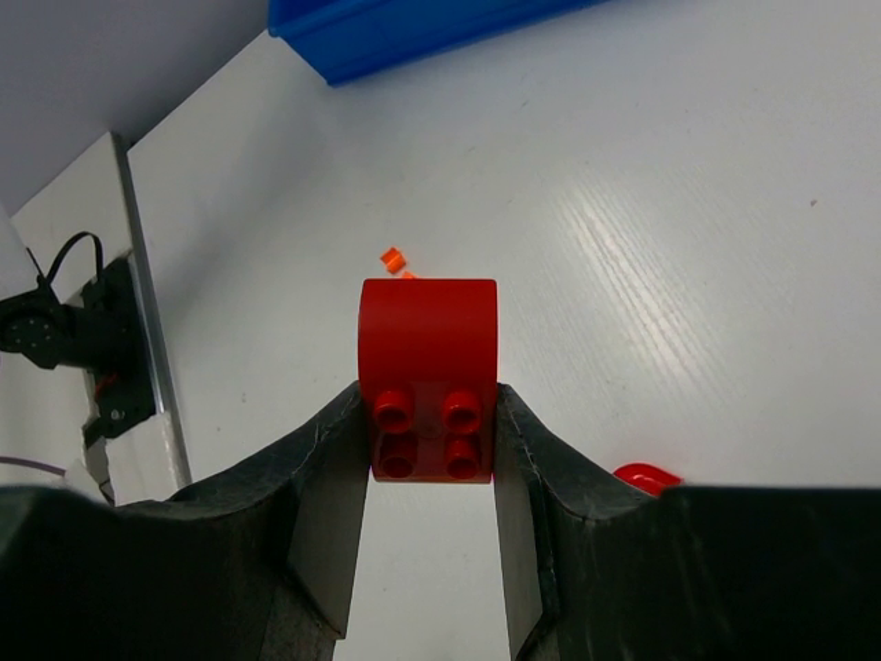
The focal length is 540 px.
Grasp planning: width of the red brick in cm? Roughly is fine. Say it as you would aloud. three centimetres
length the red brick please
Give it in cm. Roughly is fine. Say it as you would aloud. five centimetres
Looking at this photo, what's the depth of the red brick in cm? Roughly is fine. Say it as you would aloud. twelve centimetres
